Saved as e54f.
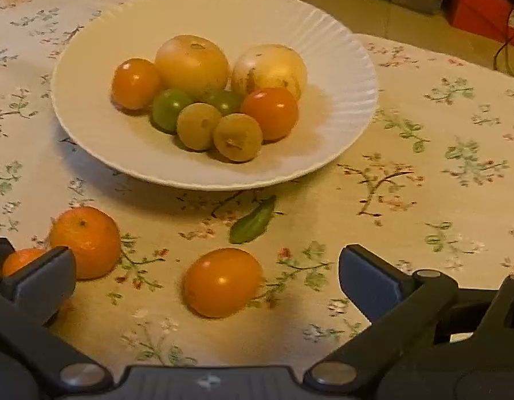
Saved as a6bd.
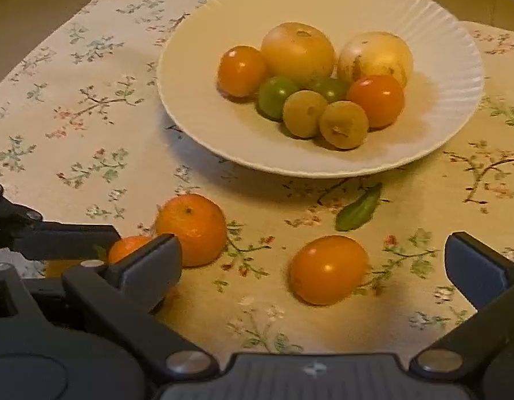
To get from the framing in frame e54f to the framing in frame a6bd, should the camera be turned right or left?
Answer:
Left
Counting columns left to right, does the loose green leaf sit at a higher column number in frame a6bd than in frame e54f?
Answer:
Yes
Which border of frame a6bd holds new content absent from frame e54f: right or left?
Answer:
Left
